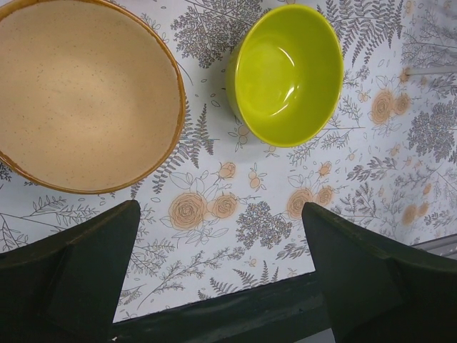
What's the spacing between the jaw tips and the lime green bowl @ column 284, row 71?
[A] 0.478 m
[B] 0.296 m
[C] 0.183 m
[D] 0.772 m
[C] 0.183 m
Would you say the beige bowl @ column 93, row 98 is less than 0.08 m from the gripper's fingertips?
[A] No
[B] Yes
[A] No
